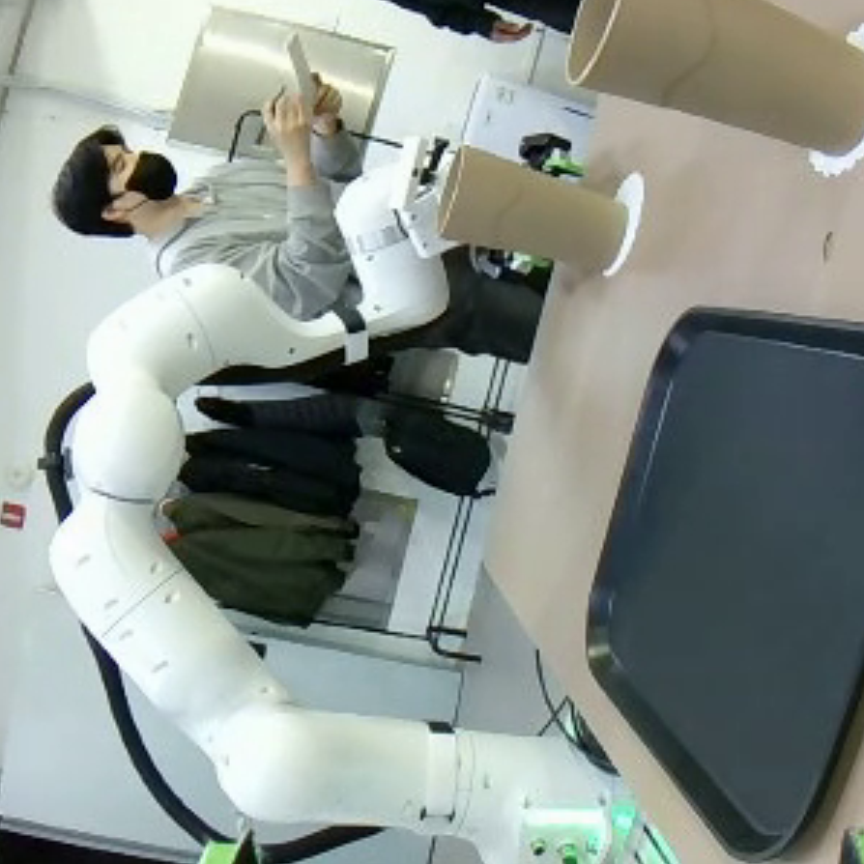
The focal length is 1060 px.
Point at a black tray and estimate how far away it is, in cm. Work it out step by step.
Position in the image: (787, 430)
Opposite edges: (688, 798), (819, 323)
Apparent size = √((819 - 688)² + (798 - 323)²) = 493 px
Real size ≈ 26.4 cm
Depth = focal length · real size / apparent size = 1060 · 26.4 / 493 = 56.8 cm
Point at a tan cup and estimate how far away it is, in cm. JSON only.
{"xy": [671, 39], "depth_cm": 47.4}
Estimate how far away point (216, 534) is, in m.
4.120
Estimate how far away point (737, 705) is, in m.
0.552
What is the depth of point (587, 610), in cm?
76.2
